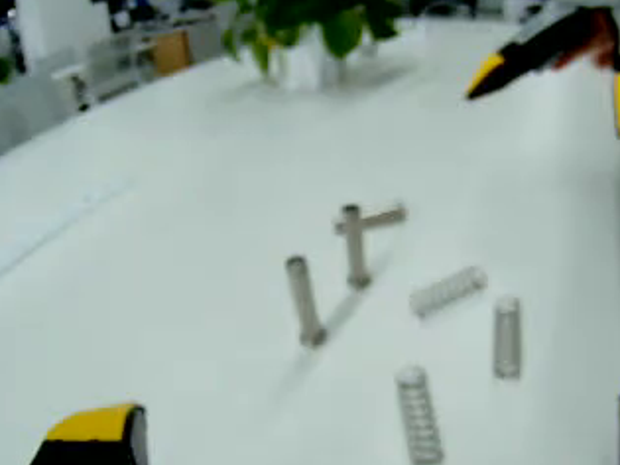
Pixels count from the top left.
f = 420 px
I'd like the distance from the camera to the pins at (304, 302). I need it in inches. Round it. 9 in.
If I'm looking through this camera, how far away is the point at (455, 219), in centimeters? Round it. 33 cm.
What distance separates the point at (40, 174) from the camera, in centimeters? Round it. 60 cm.
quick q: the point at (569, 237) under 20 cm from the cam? No.
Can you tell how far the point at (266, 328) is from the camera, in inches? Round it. 10 in.
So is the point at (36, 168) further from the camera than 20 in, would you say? Yes.
